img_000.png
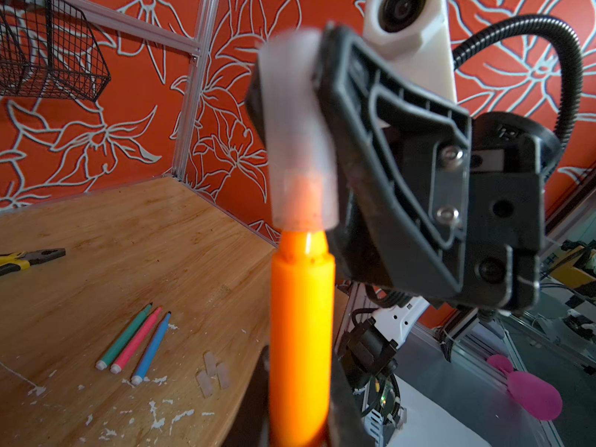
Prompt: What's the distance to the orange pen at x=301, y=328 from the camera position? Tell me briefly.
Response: About 57 mm.

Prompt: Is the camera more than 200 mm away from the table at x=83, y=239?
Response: Yep.

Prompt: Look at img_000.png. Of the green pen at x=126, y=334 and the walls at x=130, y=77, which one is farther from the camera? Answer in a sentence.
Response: I'd go with the walls.

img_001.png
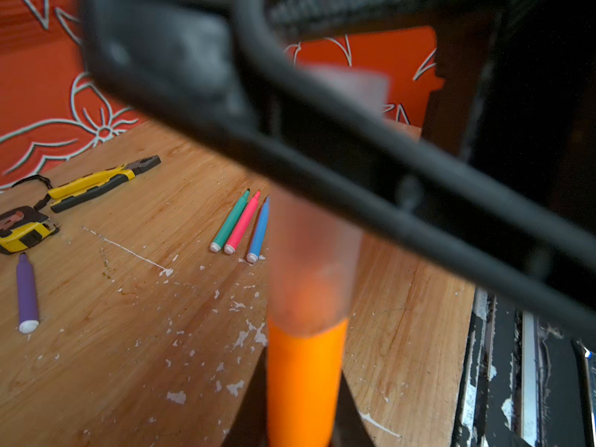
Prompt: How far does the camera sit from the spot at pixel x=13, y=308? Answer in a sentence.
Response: I'd estimate 296 mm.

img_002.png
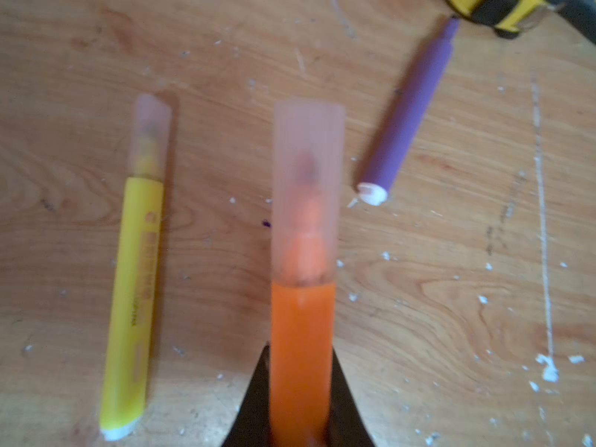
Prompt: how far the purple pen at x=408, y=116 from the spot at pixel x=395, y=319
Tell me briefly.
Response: About 104 mm.

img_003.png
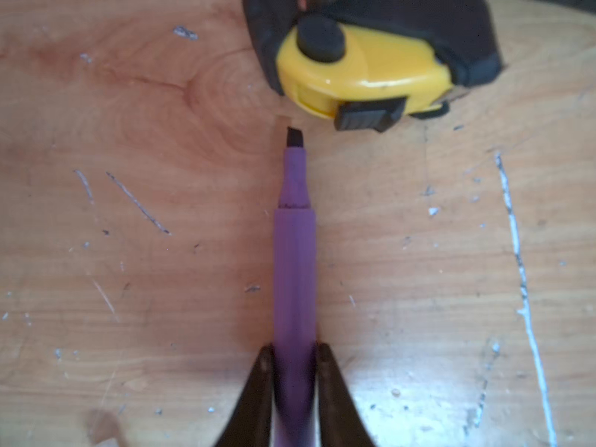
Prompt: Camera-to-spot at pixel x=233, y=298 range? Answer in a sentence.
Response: The spot at pixel x=233, y=298 sits about 100 mm away.

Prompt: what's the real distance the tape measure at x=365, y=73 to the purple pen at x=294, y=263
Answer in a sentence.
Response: It's about 56 mm.

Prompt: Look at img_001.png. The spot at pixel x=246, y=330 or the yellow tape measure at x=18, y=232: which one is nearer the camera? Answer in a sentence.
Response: The spot at pixel x=246, y=330 is closest.

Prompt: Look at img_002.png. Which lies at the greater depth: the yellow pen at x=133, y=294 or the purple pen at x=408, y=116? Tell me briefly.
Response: the purple pen

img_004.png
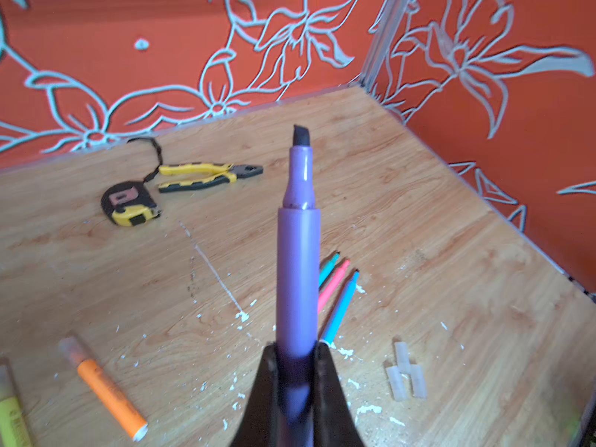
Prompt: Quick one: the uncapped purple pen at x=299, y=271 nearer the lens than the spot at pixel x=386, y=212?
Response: Yep.

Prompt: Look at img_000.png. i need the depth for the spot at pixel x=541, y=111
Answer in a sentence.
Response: I'd estimate 535 mm.

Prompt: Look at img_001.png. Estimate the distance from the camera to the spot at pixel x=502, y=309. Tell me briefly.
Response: Around 310 mm.

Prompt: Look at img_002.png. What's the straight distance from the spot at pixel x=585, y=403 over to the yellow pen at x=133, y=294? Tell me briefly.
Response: About 258 mm apart.

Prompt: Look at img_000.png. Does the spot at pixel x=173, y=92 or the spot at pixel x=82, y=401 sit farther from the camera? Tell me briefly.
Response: Farther: the spot at pixel x=173, y=92

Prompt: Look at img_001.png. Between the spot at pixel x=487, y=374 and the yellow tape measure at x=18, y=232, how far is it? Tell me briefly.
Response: Approximately 592 mm.

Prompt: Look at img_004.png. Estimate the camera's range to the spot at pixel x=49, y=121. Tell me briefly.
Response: 385 mm or so.

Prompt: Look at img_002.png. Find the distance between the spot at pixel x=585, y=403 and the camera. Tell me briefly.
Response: 159 mm.

